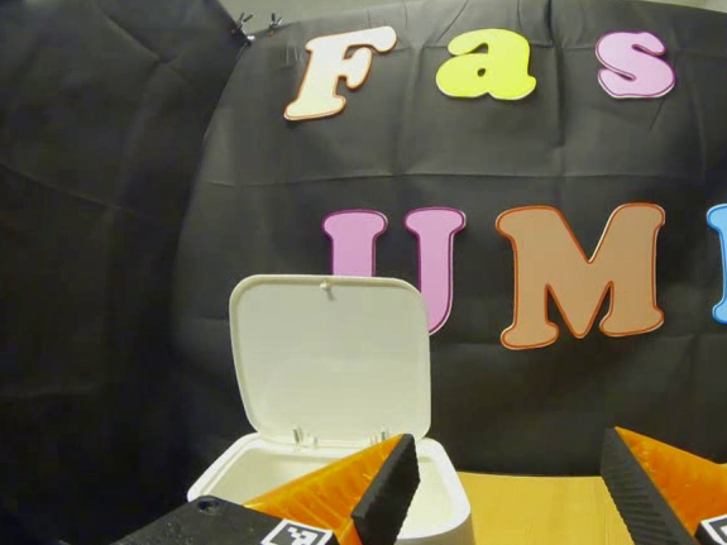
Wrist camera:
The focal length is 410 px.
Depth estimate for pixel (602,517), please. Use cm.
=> 43 cm
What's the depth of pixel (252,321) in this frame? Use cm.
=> 38 cm
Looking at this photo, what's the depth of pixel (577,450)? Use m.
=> 0.66 m
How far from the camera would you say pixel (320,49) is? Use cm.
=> 92 cm
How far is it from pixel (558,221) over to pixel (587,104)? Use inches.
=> 12 in
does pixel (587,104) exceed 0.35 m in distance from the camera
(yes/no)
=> Yes
